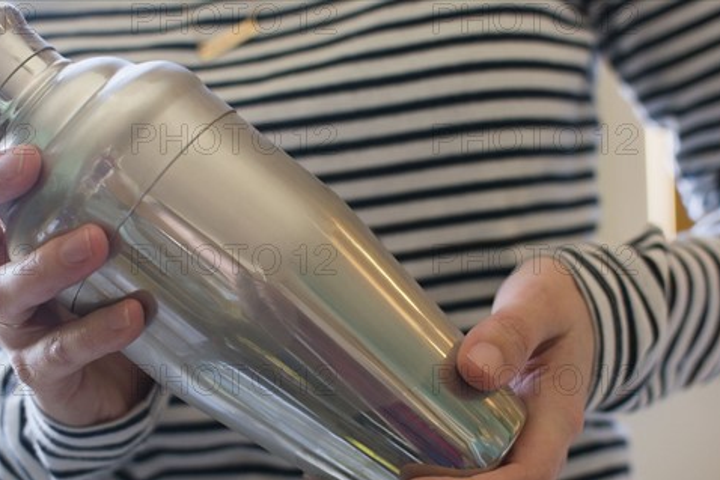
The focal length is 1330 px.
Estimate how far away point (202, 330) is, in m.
0.498
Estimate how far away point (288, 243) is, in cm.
49.0
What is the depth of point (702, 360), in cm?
69.2
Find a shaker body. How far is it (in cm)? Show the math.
Position in the image: (295, 322)
Endpoints: (148, 190), (470, 470)
Size in pixels = √((470 − 148)² + (470 − 190)²) = 427 px
Actual size ≈ 16.0 cm
Distance = focal length × actual size ÷ size in pixels = 1330 × 16.0 ÷ 427 = 49.8 cm
